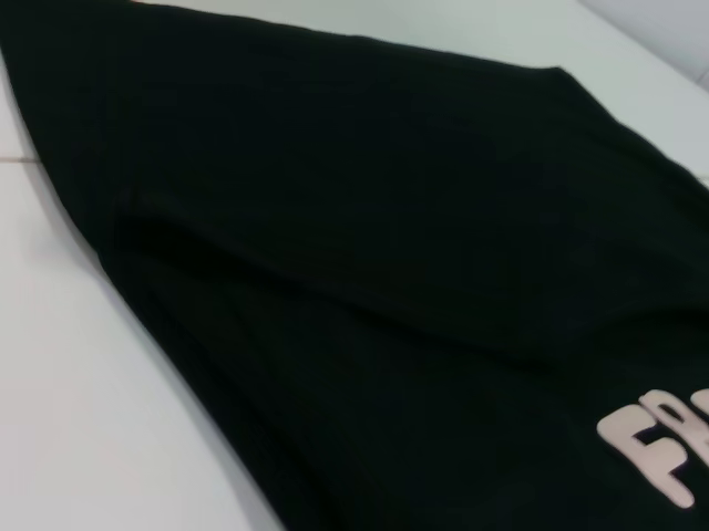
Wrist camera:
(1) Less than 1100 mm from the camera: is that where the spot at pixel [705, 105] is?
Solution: Yep.
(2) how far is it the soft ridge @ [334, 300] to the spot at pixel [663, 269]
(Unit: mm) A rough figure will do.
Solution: Roughly 250 mm.
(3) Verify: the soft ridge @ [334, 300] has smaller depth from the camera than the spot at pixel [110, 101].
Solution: Yep.
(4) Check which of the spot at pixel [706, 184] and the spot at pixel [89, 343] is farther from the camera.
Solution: The spot at pixel [706, 184].
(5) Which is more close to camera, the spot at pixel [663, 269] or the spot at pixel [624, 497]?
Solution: The spot at pixel [624, 497].
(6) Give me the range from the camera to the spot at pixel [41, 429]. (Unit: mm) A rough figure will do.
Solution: Roughly 203 mm.
